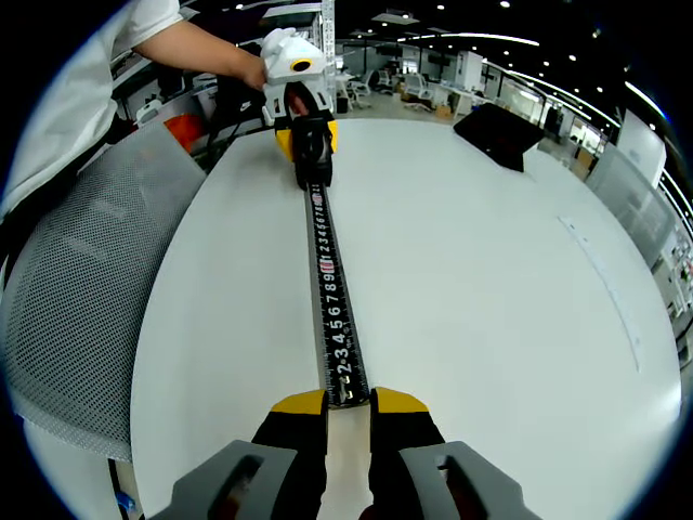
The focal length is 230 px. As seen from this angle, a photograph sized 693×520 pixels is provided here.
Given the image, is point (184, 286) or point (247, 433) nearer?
point (247, 433)

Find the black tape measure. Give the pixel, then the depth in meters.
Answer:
[315,163], 0.244 meters

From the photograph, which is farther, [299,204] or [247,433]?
[299,204]

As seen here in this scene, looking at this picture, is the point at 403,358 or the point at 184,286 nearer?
the point at 403,358

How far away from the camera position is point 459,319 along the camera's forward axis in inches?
6.21

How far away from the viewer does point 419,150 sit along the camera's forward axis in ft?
1.12

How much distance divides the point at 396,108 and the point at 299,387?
13.881 ft

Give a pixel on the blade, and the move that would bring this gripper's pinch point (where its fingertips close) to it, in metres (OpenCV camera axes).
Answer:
(330,304), offset (-0.017, -0.041, 0.029)

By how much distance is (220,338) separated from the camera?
14.6 centimetres

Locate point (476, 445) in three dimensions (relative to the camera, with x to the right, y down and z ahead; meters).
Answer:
(0.083, 0.112, 0.101)

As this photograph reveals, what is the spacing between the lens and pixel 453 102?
9.854 ft

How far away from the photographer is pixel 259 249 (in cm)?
19.8

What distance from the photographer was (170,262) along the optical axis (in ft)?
0.62

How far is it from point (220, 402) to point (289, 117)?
35.3 cm

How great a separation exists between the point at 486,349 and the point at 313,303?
0.440ft

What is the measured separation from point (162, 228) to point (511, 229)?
453mm

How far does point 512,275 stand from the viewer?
0.596ft

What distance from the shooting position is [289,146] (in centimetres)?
26.8

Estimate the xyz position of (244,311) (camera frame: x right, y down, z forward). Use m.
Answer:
(-0.080, 0.028, 0.160)

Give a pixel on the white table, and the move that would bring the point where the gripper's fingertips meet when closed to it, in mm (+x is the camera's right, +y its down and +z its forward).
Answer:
(466,282), offset (95, -55, 52)
